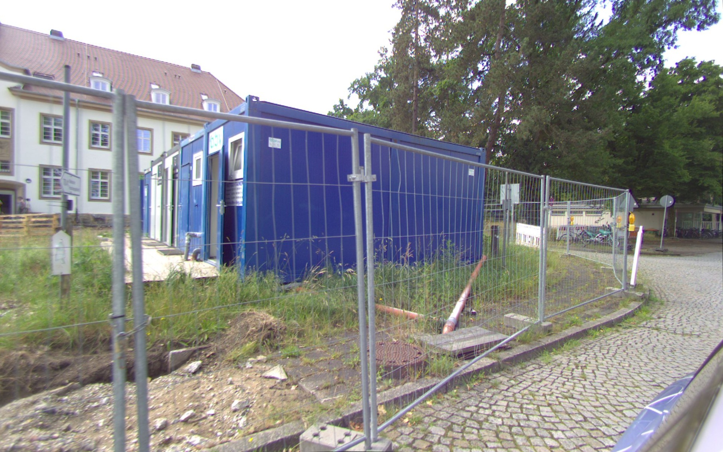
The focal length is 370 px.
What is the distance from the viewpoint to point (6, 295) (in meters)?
4.96

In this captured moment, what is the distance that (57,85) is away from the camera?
1.43 m

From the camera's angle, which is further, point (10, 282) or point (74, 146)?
point (74, 146)

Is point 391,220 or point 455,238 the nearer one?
point 391,220

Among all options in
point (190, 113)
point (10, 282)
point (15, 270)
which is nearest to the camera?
point (190, 113)

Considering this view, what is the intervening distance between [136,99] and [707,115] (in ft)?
168

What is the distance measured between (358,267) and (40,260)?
514cm

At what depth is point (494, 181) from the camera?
30038 mm

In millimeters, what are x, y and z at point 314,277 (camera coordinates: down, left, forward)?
(918, 721, 6352)

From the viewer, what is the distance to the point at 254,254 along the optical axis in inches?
226

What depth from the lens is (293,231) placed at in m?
6.18

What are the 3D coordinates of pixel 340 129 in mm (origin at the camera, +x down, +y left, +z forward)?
(-520, 91, 2199)

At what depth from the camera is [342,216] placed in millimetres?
6734

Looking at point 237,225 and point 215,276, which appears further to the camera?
point 237,225

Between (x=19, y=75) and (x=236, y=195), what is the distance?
194 inches

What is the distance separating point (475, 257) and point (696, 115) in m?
36.6

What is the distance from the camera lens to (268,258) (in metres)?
5.80

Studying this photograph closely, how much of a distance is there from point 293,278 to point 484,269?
11.7 feet

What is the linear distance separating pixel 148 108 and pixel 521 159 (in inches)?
1220

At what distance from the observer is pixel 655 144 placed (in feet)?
104

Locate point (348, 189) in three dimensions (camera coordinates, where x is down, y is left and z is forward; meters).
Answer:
(-0.57, 0.14, 6.82)

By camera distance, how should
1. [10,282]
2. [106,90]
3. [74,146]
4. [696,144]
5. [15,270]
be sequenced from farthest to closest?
[696,144], [74,146], [15,270], [10,282], [106,90]

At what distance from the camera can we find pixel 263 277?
5.96 metres
